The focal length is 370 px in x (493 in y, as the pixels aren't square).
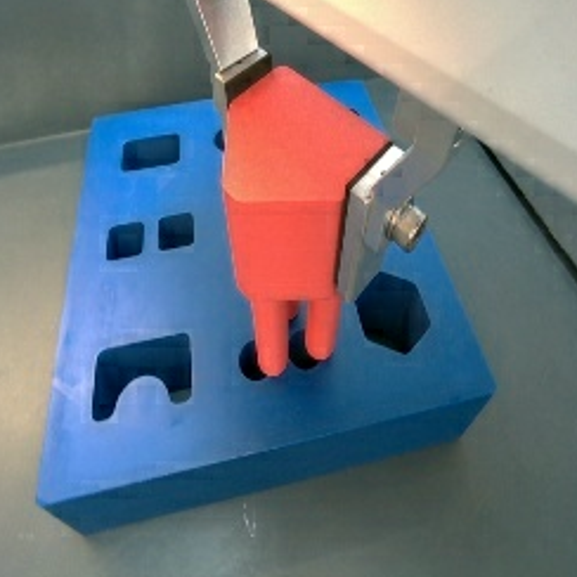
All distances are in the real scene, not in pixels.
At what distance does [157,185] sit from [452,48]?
0.754 feet

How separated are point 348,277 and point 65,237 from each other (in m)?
0.28

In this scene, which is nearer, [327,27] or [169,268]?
[327,27]

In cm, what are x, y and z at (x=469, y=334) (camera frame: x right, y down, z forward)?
(10.1, 1.9, 20.7)

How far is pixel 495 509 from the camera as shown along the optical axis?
0.21 m

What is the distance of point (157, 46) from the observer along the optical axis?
0.35 meters

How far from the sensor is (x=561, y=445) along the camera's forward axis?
23.0cm

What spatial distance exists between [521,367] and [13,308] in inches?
14.50

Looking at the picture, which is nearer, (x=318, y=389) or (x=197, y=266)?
(x=318, y=389)

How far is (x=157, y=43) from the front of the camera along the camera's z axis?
1.155 feet

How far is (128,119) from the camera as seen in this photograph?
296 millimetres

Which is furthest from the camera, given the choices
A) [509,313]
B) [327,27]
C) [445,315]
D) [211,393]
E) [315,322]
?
[509,313]

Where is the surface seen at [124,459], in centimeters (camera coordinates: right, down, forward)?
(-7.8, 6.1, 17.3)

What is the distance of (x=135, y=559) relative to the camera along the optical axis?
0.20m

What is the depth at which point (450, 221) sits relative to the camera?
31.8 centimetres

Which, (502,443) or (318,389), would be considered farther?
(502,443)

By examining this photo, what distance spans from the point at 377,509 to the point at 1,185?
377mm

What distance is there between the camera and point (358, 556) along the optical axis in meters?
0.20

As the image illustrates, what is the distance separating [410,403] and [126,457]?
141 millimetres

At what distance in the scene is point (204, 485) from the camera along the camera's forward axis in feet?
0.62

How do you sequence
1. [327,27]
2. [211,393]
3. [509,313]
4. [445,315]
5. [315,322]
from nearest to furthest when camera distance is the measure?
[327,27], [315,322], [211,393], [445,315], [509,313]

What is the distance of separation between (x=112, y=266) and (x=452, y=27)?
213 mm

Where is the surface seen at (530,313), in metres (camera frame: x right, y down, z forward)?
(0.180, 0.014, 0.275)
